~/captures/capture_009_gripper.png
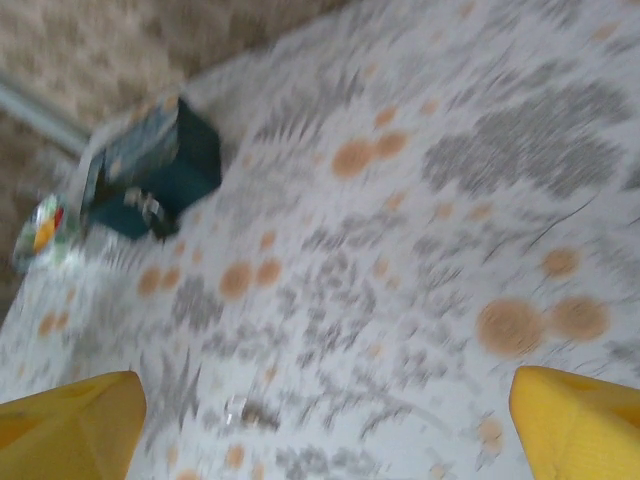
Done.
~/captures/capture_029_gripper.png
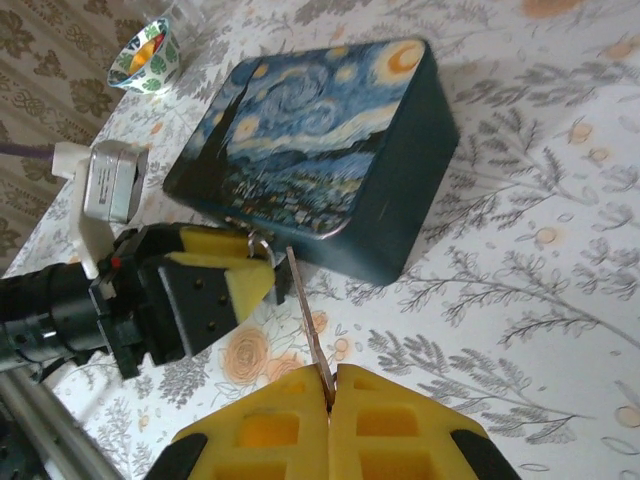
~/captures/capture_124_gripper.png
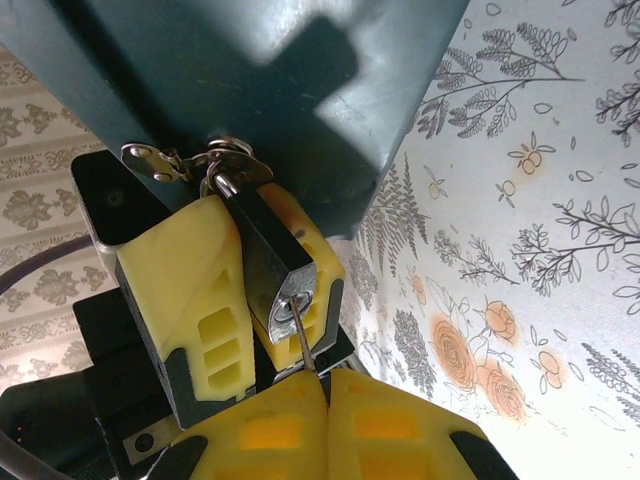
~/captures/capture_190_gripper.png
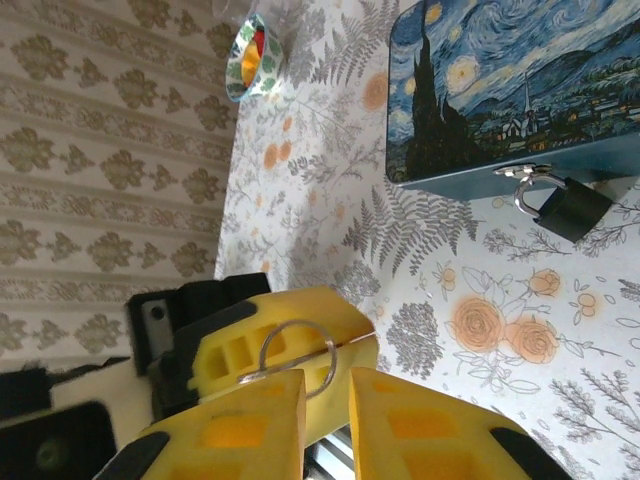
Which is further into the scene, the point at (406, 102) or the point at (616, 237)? point at (406, 102)
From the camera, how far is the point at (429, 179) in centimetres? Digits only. 24.6
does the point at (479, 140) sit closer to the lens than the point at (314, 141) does yes
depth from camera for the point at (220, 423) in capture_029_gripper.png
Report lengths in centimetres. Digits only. 6.7
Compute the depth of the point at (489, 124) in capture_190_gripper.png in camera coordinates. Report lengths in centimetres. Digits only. 21.6
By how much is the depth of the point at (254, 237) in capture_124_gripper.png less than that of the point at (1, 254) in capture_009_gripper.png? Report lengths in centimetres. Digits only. 62.3
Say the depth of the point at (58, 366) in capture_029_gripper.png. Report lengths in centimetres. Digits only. 21.8
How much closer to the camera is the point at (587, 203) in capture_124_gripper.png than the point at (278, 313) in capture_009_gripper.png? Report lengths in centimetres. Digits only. 25.2
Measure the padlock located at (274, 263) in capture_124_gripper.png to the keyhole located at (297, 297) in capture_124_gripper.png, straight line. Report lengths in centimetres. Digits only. 1.4
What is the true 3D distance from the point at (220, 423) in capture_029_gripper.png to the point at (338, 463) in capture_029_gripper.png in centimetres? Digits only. 2.3
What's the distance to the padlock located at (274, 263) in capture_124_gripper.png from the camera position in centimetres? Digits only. 9.4
